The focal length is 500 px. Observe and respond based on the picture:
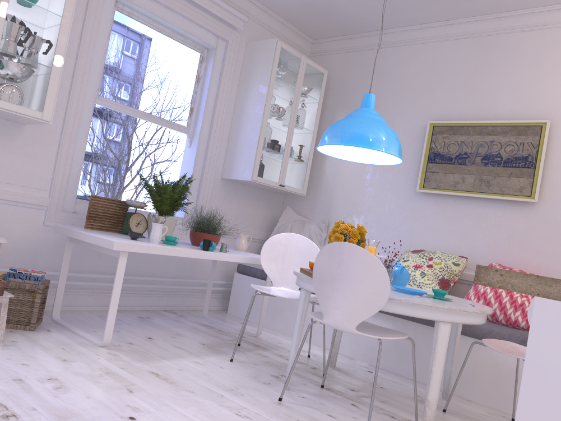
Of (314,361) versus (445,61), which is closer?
(314,361)

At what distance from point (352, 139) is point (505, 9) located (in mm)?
2128

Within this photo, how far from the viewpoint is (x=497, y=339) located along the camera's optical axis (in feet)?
9.31

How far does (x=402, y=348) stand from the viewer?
3.50 metres

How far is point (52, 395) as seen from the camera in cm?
206

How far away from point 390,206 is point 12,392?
3.39 meters

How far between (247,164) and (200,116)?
0.61 meters

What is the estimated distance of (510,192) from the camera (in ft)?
12.6

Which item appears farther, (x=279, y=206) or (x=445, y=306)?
(x=279, y=206)

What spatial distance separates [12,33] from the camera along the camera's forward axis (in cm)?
283

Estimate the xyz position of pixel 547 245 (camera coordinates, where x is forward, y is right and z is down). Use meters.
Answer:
(3.68, 1.98, 0.26)

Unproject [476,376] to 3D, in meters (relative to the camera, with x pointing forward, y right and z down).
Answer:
(3.16, 1.25, 1.05)

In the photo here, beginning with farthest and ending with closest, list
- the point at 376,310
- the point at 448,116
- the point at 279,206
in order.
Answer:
the point at 279,206 > the point at 448,116 > the point at 376,310

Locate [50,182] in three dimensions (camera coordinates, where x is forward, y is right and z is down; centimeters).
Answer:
(348, -161, -20)

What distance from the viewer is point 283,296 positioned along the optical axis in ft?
10.3

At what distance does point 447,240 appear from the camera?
4170 mm

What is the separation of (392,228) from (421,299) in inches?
81.9

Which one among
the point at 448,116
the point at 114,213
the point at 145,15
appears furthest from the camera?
the point at 448,116

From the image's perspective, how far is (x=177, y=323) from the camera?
3843 millimetres

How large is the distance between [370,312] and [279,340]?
1.74 m

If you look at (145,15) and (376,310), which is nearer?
(376,310)

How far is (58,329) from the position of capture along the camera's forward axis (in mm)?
3051

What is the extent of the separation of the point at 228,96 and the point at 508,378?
127 inches
